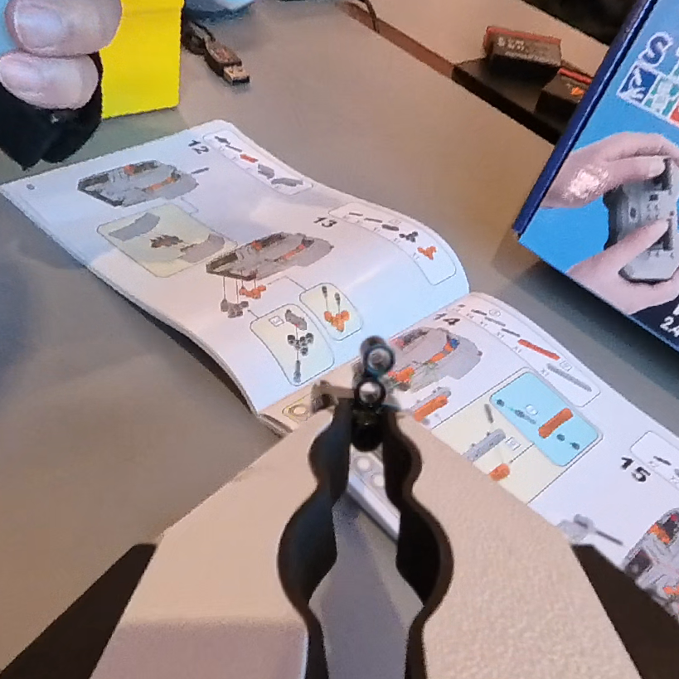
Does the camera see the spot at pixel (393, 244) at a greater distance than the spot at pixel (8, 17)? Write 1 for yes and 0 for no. 1
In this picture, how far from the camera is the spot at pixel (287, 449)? 12 cm from the camera.
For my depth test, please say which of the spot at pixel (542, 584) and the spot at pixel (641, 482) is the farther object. It's the spot at pixel (641, 482).
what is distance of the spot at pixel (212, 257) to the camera The camera is 30 cm from the spot at pixel (212, 257).
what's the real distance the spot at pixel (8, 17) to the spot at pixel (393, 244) Straight line: 16 cm.
